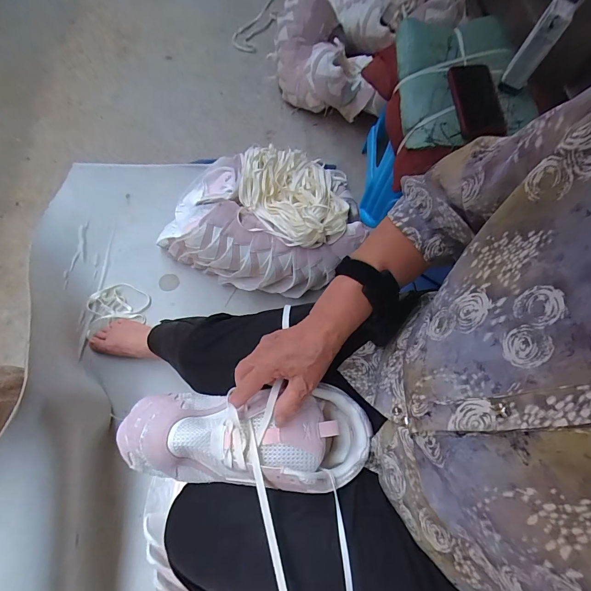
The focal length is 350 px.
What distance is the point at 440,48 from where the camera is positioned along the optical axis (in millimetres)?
738

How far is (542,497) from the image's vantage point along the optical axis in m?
0.194

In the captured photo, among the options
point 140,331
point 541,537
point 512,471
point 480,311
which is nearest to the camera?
point 541,537

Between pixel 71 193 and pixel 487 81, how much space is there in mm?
1054

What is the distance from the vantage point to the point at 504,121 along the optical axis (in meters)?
0.665

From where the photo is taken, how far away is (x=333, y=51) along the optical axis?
95.0 centimetres

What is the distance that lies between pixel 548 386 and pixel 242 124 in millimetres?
1140

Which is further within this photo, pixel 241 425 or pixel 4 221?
pixel 4 221

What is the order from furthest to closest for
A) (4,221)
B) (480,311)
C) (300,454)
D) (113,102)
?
(113,102)
(4,221)
(300,454)
(480,311)

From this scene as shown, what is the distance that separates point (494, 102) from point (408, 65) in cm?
19.6

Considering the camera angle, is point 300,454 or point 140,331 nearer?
point 300,454

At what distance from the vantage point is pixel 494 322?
244 millimetres

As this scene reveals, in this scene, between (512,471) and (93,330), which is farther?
(93,330)

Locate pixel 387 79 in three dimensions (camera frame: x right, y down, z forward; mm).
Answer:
(249, -583, 938)

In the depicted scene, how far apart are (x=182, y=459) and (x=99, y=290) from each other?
0.622m

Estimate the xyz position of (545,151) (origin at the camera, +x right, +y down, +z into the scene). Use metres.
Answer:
(0.184, -0.106, 0.255)

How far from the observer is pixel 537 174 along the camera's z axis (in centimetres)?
23.4

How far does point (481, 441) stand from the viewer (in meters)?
0.227

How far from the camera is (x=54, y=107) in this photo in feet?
3.679

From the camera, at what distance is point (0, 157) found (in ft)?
3.477

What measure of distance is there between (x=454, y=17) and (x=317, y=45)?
399 mm

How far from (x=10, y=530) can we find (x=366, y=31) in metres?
1.429

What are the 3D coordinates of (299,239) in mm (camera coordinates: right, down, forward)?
(8, -115, 716)
